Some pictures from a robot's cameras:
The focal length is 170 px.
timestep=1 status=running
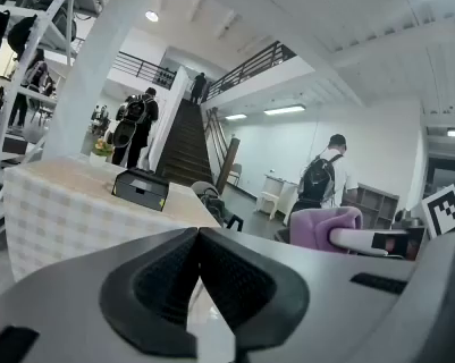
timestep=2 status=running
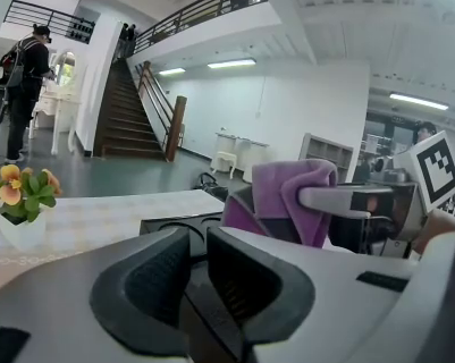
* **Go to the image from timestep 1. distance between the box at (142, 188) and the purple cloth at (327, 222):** 56.3 cm.
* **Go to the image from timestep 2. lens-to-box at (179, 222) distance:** 32.3 cm.
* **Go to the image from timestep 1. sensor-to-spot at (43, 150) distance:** 77.5 cm.
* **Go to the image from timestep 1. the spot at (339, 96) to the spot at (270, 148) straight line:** 192.3 cm.
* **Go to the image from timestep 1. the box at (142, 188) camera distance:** 58.0 cm.
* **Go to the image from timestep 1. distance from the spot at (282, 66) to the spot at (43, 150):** 356.4 cm.
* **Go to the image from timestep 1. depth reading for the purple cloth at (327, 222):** 24.7 cm.
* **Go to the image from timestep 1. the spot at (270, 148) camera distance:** 419.6 cm.
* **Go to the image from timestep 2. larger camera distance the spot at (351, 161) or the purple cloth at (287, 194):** The spot at (351, 161).
